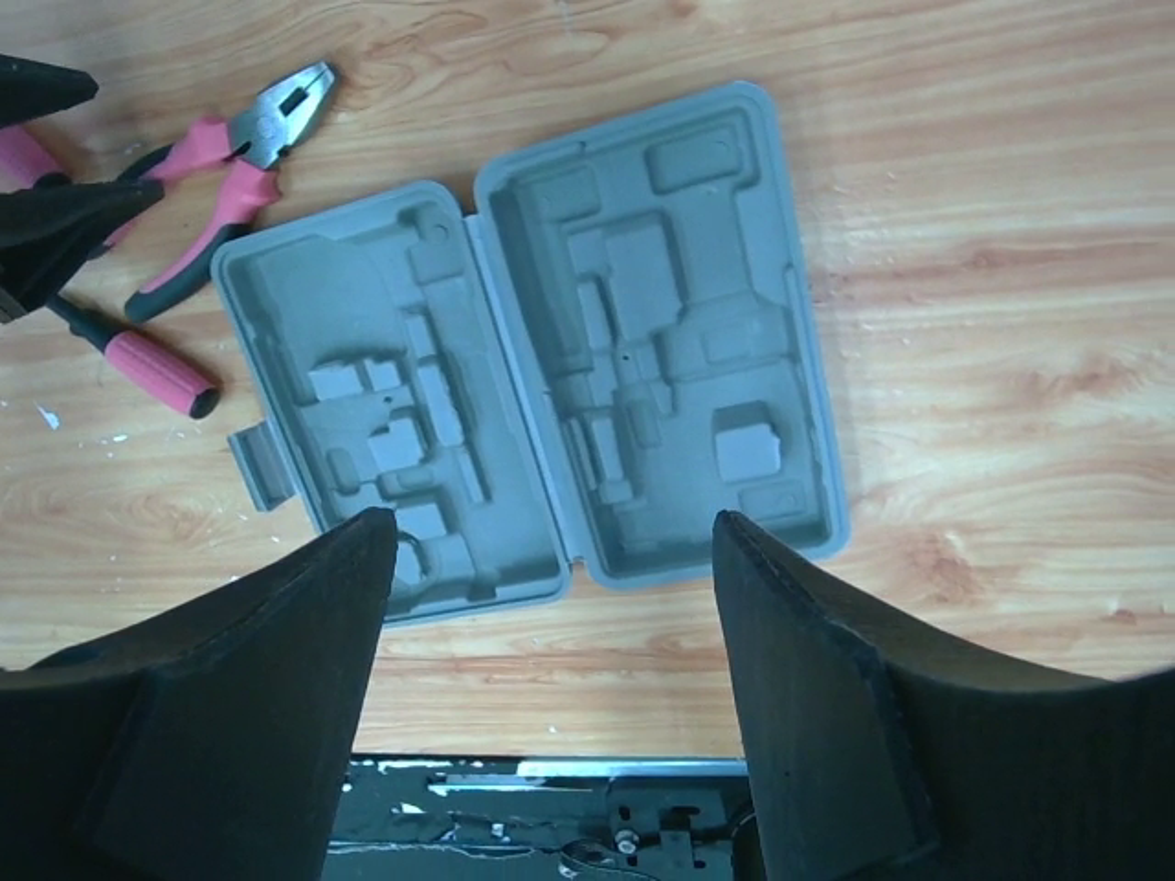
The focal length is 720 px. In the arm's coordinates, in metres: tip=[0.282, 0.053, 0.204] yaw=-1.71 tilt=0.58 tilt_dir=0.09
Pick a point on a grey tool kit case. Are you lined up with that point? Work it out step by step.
Grey tool kit case: at (570, 371)
Where the gripper would land: (628, 362)
Offset right in the image ≈ -0.027 m
Offset up in the image ≈ -0.005 m
Image right, in the arm's axes = (cos(yaw), sin(yaw)) = (cos(-1.71), sin(-1.71)) = (-0.139, -0.990)
Image up, in the arm's axes = (-sin(yaw), cos(yaw)) = (0.990, -0.139)
Move = offset right × image right + offset up × image up = -0.027 × (-0.139, -0.990) + (-0.005) × (0.990, -0.139) = (-0.001, 0.027) m
Goal = tip + move = (0.282, 0.053) + (-0.001, 0.027) = (0.281, 0.080) m
Distance to move = √((-0.001)² + 0.027²) = 0.027 m
Lined up (within 0.02 m)? 0.027 ≥ 0.02, so no
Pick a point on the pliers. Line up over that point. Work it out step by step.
Pliers: at (283, 118)
Where the gripper would land: (628, 362)
Offset right in the image ≈ -0.150 m
Offset up in the image ≈ 0.103 m
Image right, in the arm's axes = (cos(yaw), sin(yaw)) = (cos(-1.71), sin(-1.71)) = (-0.139, -0.990)
Image up, in the arm's axes = (-sin(yaw), cos(yaw)) = (0.990, -0.139)
Move = offset right × image right + offset up × image up = -0.150 × (-0.139, -0.990) + 0.103 × (0.990, -0.139) = (0.123, 0.134) m
Goal = tip + move = (0.282, 0.053) + (0.123, 0.134) = (0.405, 0.187) m
Distance to move = √(0.123² + 0.134²) = 0.182 m
Lined up before the move (within 0.02 m)? 0.182 ≥ 0.02, so no
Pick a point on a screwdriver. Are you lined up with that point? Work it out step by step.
Screwdriver: at (133, 353)
Where the gripper would land: (628, 362)
Offset right in the image ≈ -0.244 m
Offset up in the image ≈ -0.002 m
Image right, in the arm's axes = (cos(yaw), sin(yaw)) = (cos(-1.71), sin(-1.71)) = (-0.139, -0.990)
Image up, in the arm's axes = (-sin(yaw), cos(yaw)) = (0.990, -0.139)
Move = offset right × image right + offset up × image up = -0.244 × (-0.139, -0.990) + (-0.002) × (0.990, -0.139) = (0.032, 0.242) m
Goal = tip + move = (0.282, 0.053) + (0.032, 0.242) = (0.314, 0.295) m
Distance to move = √(0.032² + 0.242²) = 0.244 m
Lined up (within 0.02 m)? 0.244 ≥ 0.02, so no
